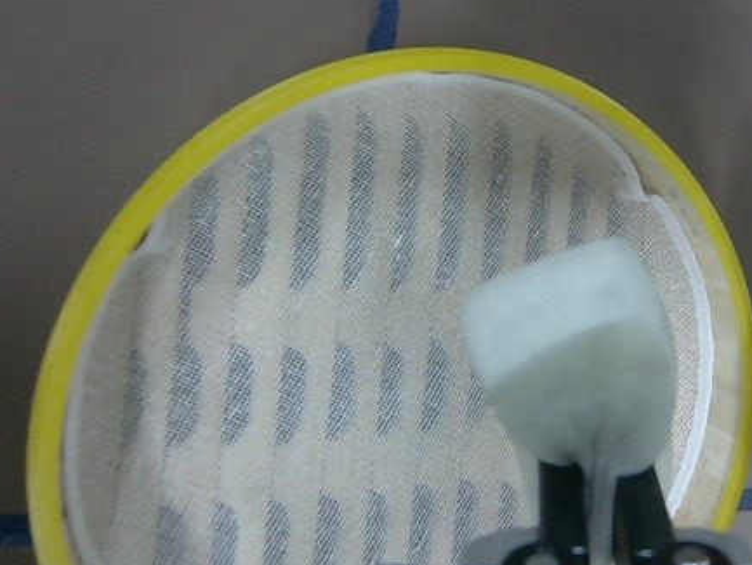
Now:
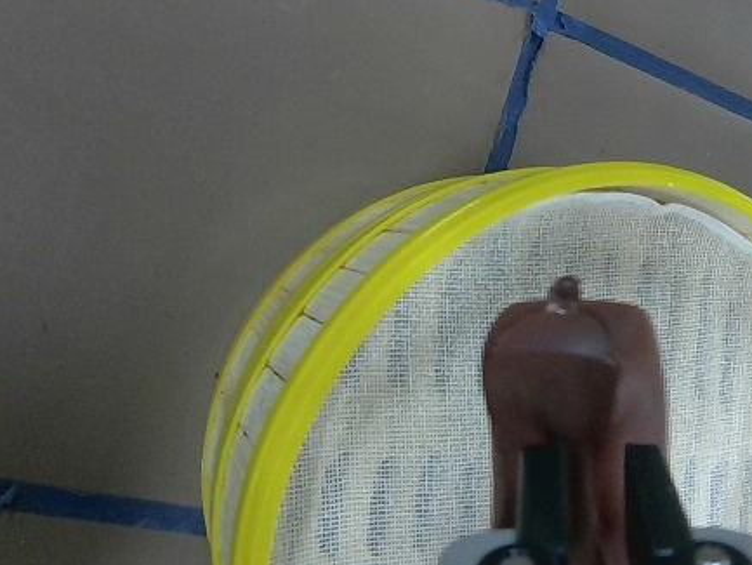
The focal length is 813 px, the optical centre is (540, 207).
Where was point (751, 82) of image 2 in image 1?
out of view
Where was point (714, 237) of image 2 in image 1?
moved
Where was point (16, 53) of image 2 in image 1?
out of view
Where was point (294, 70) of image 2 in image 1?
out of view
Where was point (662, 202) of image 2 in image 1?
moved
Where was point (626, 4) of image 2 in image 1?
out of view
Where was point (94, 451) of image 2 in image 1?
out of view
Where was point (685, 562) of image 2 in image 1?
on the gripper
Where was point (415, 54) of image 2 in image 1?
out of view
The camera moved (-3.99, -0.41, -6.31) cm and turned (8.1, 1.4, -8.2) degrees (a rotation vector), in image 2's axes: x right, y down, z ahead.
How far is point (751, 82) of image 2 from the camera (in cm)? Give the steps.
Same point in image 1: out of view, so can't triangulate
Estimated depth ≈ 42.1 cm
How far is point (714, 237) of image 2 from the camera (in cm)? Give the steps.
Same point in image 1: it moved, so can't triangulate
Estimated depth ≈ 29.6 cm
